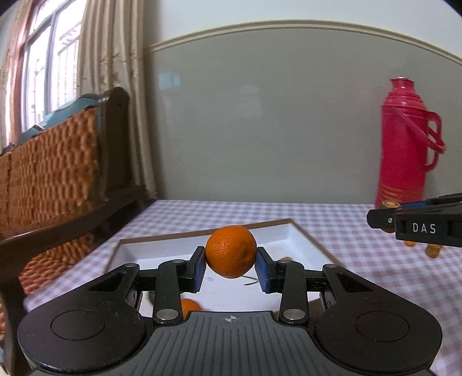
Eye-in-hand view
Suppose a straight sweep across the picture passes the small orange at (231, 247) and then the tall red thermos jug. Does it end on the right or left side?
right
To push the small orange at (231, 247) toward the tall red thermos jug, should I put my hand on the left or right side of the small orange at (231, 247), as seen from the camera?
left
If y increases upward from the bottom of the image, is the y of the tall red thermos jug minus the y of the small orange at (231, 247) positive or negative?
positive
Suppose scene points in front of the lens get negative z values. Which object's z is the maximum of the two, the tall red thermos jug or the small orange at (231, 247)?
the small orange
